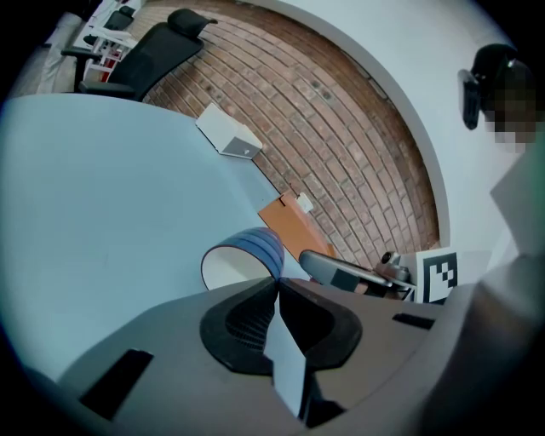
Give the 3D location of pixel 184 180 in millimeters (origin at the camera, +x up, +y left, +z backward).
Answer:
(55, 141, -173)

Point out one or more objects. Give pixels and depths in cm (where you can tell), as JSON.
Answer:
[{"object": "blue ribbed cup", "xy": [247, 252], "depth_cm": 10.5}, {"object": "black office chair", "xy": [162, 48]}]

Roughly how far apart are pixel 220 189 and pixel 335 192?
470 mm

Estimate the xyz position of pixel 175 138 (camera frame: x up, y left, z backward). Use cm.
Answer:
(16.1, 20.3, -20.2)

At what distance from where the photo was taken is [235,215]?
0.759 feet

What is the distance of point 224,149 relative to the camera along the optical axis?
0.314 m

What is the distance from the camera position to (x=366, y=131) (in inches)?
16.22

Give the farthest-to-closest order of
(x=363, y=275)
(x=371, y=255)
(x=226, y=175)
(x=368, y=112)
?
(x=371, y=255), (x=368, y=112), (x=226, y=175), (x=363, y=275)

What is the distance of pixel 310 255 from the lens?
15.1 cm

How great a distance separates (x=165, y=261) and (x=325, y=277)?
166 millimetres

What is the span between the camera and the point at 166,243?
107 millimetres

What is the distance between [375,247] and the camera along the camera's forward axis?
1.883 ft

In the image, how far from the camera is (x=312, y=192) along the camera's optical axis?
1.778 ft

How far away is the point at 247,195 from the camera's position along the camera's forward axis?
31.5 cm

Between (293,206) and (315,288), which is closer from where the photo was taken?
(315,288)

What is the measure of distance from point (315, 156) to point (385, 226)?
1.602 ft

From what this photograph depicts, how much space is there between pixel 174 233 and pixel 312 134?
558mm

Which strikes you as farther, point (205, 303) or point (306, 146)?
point (306, 146)
